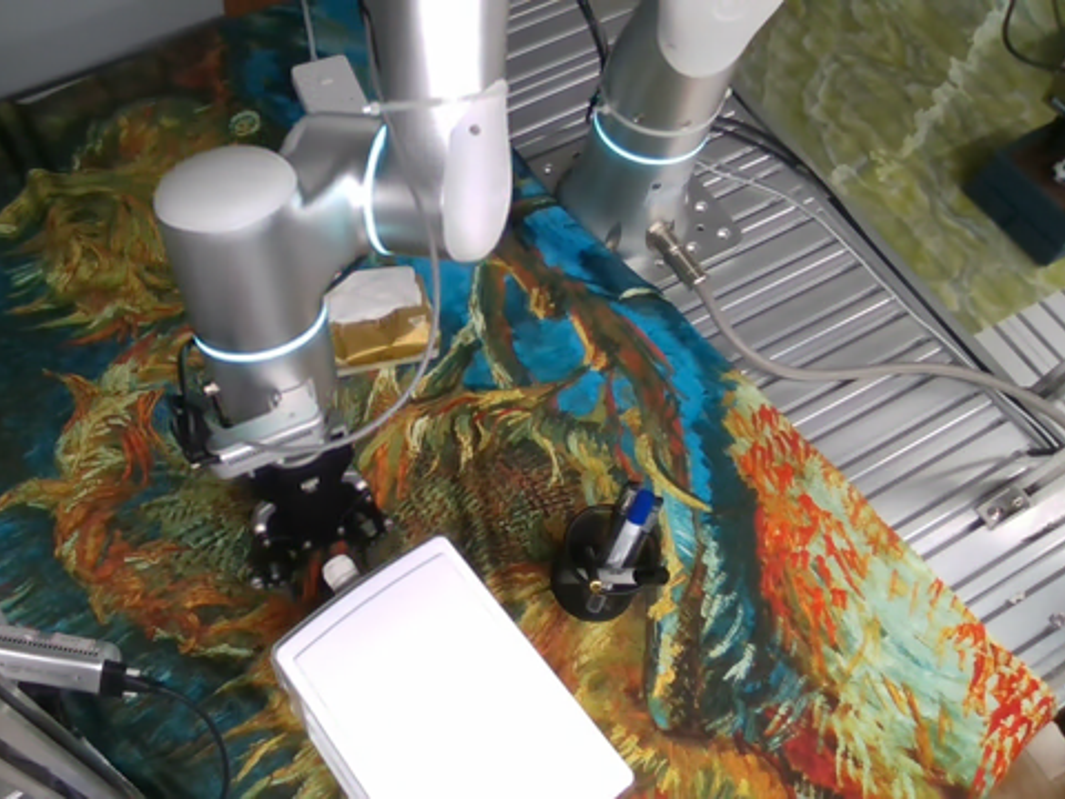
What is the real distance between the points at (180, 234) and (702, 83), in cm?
57.9
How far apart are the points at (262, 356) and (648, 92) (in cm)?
52.0
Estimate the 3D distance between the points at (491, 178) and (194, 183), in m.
0.210
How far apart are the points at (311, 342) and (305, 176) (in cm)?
12.8
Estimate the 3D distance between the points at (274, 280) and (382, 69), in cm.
16.4
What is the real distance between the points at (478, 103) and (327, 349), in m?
0.207
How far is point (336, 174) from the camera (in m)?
0.705
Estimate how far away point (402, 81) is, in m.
0.692
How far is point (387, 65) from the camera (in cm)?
69.5
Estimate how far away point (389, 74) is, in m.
0.697
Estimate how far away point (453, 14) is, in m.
0.667
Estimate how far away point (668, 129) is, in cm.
103.6
